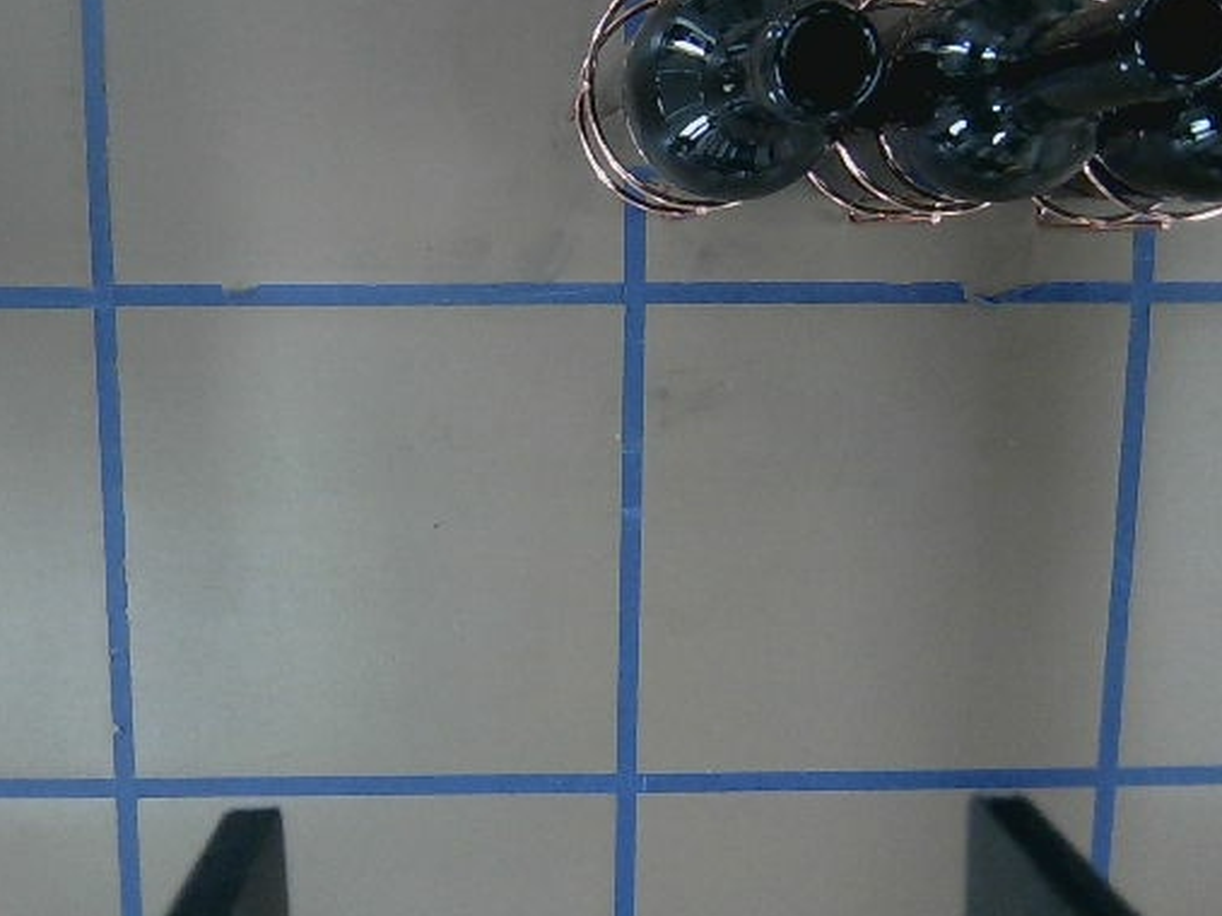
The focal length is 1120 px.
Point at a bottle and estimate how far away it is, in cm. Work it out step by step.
Pixel: (705, 107)
Endpoints: (655, 9), (826, 147)
Span in the image = sqrt((826 - 655)^2 + (147 - 9)^2) = 220 px
Physical span ≈ 6.8 cm
Distance from the camera = focal length * physical span / span in the image = 1120 * 6.8 / 220 = 34.6 cm
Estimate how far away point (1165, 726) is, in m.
0.552
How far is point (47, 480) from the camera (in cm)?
52.7
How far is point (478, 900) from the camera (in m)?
0.558
